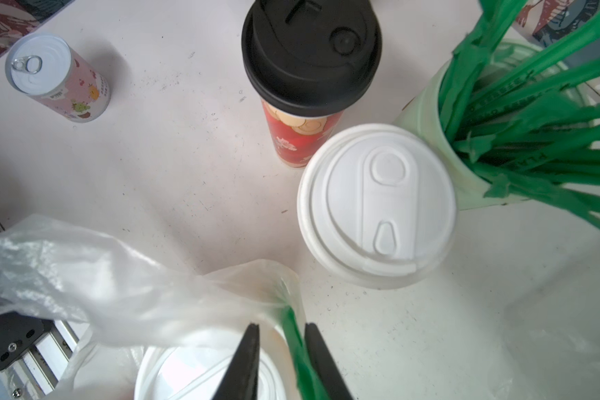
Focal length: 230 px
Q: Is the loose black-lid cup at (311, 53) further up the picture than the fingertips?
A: yes
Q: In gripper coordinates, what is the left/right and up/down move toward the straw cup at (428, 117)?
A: right: 100 mm, then up: 66 mm
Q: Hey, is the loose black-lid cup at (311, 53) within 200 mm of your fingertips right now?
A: yes
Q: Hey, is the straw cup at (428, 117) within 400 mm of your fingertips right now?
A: yes
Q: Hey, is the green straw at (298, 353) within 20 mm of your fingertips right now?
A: yes
